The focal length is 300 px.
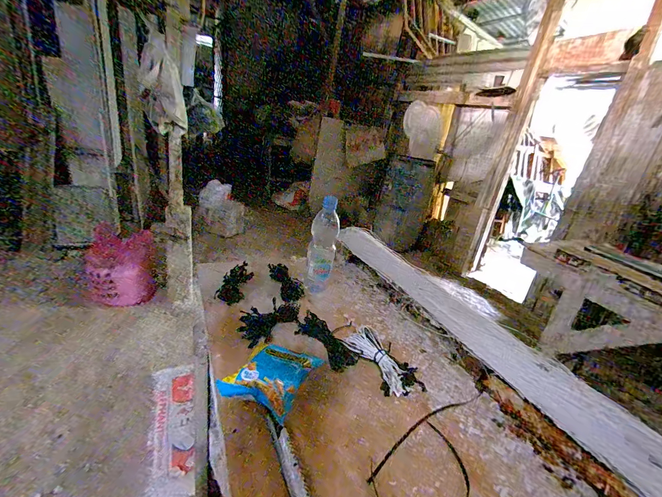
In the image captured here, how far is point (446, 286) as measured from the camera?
2717mm

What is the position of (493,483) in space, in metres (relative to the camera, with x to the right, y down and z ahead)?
(0.219, 0.314, 0.417)

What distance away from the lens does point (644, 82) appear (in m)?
1.73

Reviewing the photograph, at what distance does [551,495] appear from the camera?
16.35 inches

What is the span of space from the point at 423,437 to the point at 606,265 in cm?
116.7

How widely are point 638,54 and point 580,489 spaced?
252.3cm

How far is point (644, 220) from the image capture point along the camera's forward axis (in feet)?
5.30

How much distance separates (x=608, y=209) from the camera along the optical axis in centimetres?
184.0

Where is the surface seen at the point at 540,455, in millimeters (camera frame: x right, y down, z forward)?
(313, 307, 464)

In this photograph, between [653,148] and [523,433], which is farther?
[653,148]

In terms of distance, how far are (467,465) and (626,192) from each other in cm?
208.4

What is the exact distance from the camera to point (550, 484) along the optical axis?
428 mm

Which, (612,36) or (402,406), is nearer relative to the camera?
(402,406)

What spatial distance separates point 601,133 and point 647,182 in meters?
0.52

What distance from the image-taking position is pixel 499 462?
44.4cm

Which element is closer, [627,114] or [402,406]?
[402,406]

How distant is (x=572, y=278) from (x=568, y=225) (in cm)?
108.9

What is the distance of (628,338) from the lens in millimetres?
1081

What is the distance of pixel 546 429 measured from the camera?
0.47 m

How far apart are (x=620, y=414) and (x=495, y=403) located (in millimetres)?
164

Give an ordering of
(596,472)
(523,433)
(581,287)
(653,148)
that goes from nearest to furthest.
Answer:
(596,472), (523,433), (581,287), (653,148)

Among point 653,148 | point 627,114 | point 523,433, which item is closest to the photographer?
point 523,433

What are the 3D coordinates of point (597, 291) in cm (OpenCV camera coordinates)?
(101.1, 16.0, 117.6)
